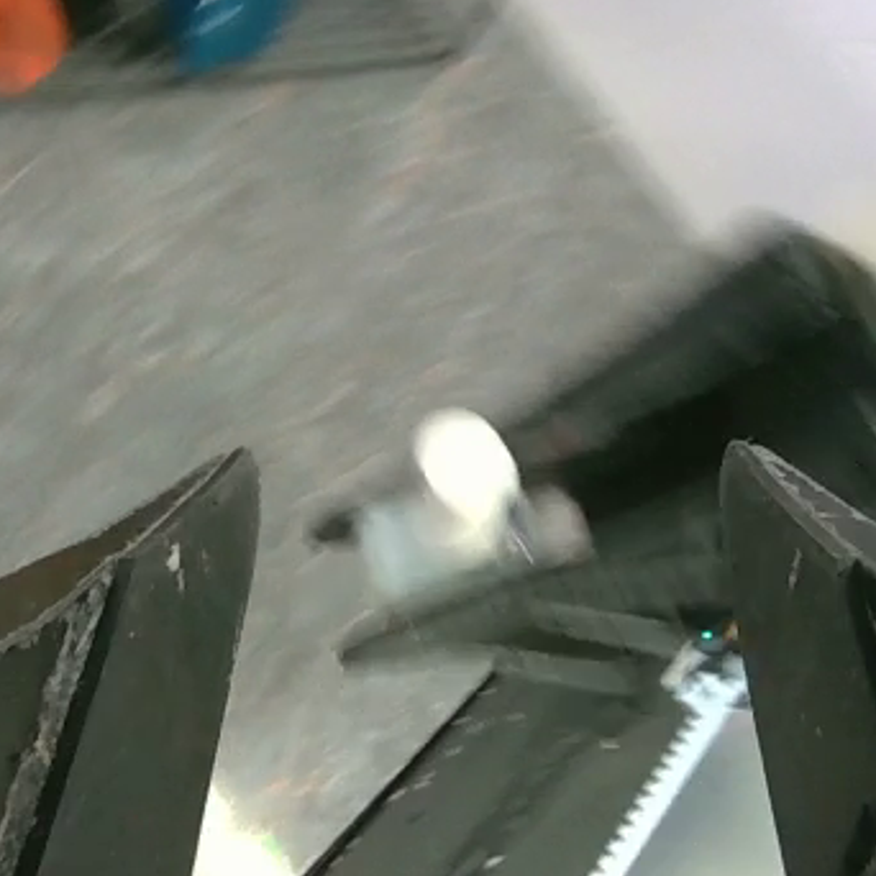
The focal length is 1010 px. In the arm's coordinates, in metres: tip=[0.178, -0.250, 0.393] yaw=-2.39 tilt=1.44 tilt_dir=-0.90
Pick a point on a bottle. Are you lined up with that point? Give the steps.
Bottle: at (449, 500)
Going straight down, the gripper lands at: (45, 778)
Error right in the picture ≈ 0.012 m
Error up in the picture ≈ 0.011 m
Picture right, in the arm's axes = (cos(yaw), sin(yaw)) = (cos(-2.39), sin(-2.39)) = (-0.731, -0.683)
Picture up, in the arm's axes = (-sin(yaw), cos(yaw)) = (0.683, -0.731)
Move = error right * picture right + error up * picture up = 0.012 * (-0.731, -0.683) + 0.011 * (0.683, -0.731) = (-0.001, -0.016) m
Goal = tip + move = (0.178, -0.250) + (-0.001, -0.016) = (0.177, -0.266) m
Length of the move = sqrt((-0.001)^2 + (-0.016)^2) = 0.016 m
Lined up (within 0.02 m)? 0.016 < 0.02, so yes
